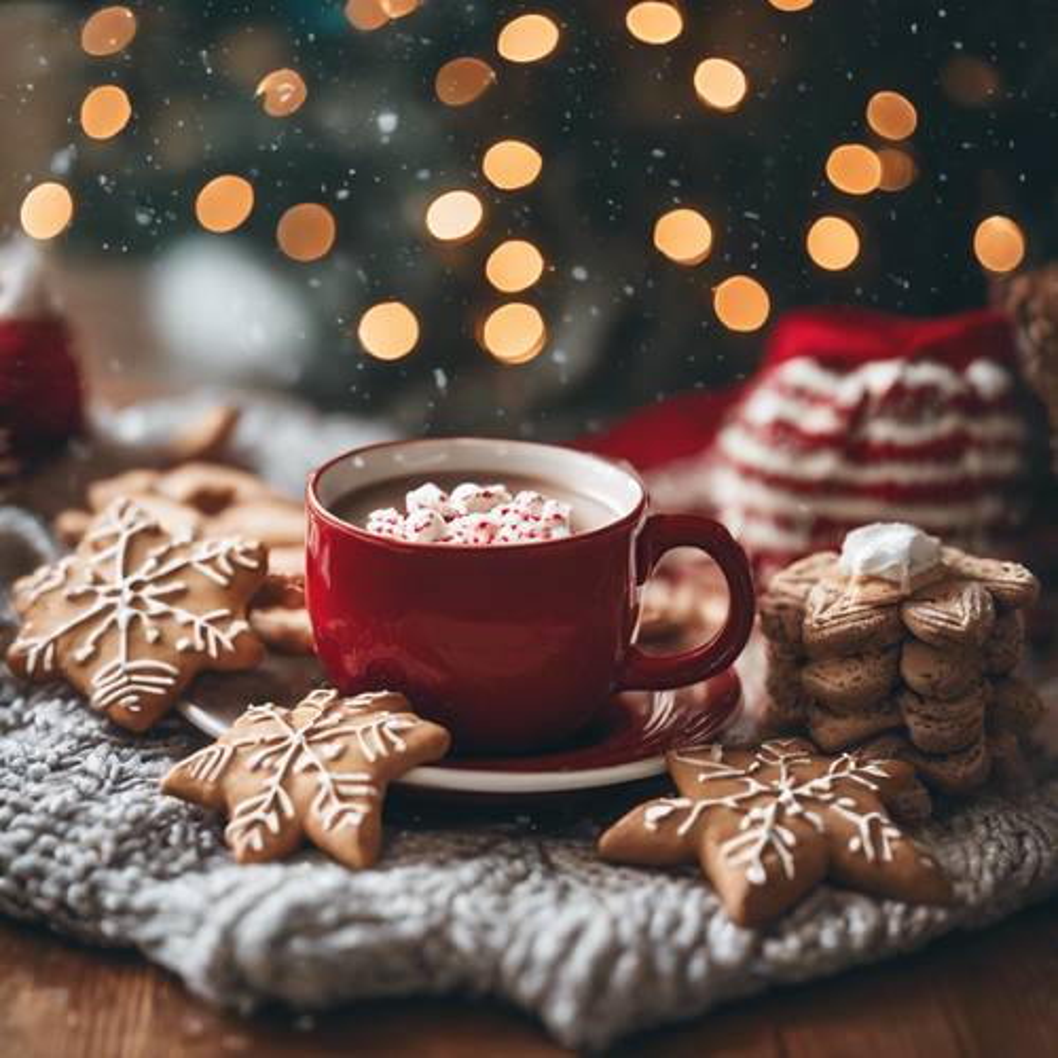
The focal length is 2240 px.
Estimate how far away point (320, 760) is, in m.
0.578
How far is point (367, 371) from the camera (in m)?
0.871
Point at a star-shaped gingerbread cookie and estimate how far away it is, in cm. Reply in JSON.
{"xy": [781, 828], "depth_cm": 56.5}
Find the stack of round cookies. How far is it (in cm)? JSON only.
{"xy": [902, 654], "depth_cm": 60.4}
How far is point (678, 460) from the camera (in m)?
0.825
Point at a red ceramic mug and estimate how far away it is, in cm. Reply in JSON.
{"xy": [502, 599], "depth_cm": 59.0}
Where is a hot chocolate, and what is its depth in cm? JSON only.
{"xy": [472, 511], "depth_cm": 61.8}
